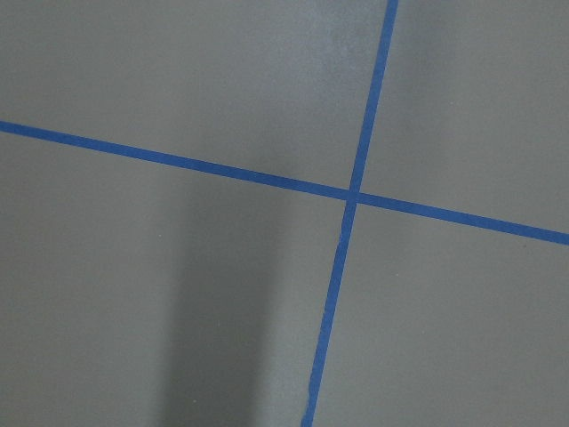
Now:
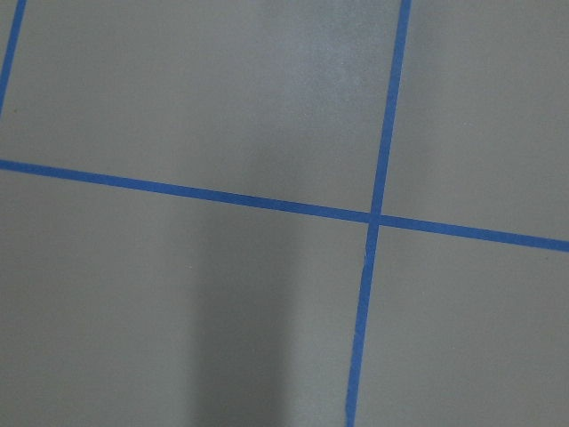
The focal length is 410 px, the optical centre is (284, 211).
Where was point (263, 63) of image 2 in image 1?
[247, 28]
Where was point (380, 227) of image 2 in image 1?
[358, 205]
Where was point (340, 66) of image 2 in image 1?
[327, 36]
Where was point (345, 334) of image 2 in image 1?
[315, 312]
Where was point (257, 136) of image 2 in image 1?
[237, 104]
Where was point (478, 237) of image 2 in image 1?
[457, 220]
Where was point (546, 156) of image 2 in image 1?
[532, 141]
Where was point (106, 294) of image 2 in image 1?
[72, 259]
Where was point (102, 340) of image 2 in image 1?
[66, 305]
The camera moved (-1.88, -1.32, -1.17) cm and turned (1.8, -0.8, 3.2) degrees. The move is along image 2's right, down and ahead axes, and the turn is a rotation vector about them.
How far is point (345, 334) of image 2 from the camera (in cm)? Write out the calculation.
Same point in image 1: (315, 312)
Lens distortion: small
With the camera's turn undone = (315, 312) rotated by (-1.8, 0.8, -3.2) degrees = (327, 324)
Parallax in x = 327 - 345 = -18 px
Pixels from centre = 327 - 284 = 43 px
Depth = (focal length * move right - pixels from centre * move ahead) / parallax = (410 * (-1.88) - 43 * (-1.17)) / (-18) = (-770.8 - (-50.31)) / (-18) = -720.49 / (-18) = 40.0 cm
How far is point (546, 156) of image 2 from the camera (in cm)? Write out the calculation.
Same point in image 1: (532, 141)
Lens distortion: small
With the camera's turn undone = (532, 141) rotated by (-1.8, 0.8, -3.2) degrees = (535, 140)
Parallax in y = 140 - 156 = -16 px
Pixels from centre = 140 - 211 = -71 px
Depth = (focal length * move down - pixels from centre * move ahead) / parallax = (410 * (-1.32) - (-71) * (-1.17)) / (-16) = (-541.2 - 83.07) / (-16) = -624.27 / (-16) = 39.0 cm
